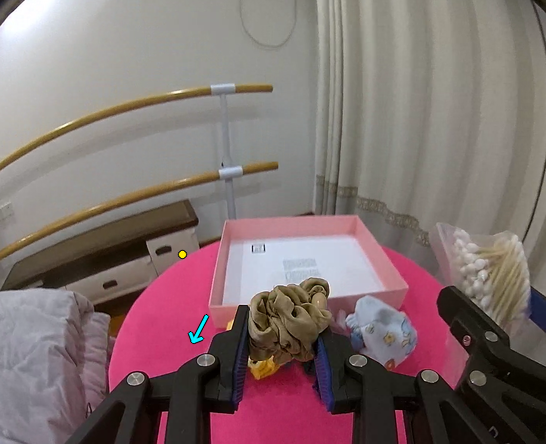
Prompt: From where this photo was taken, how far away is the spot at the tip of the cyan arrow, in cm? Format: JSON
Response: {"answer_cm": 31.5}

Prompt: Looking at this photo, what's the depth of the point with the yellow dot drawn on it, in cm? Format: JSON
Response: {"answer_cm": 143.3}

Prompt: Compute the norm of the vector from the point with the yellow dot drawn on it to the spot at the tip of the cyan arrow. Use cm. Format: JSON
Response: {"answer_cm": 120.2}

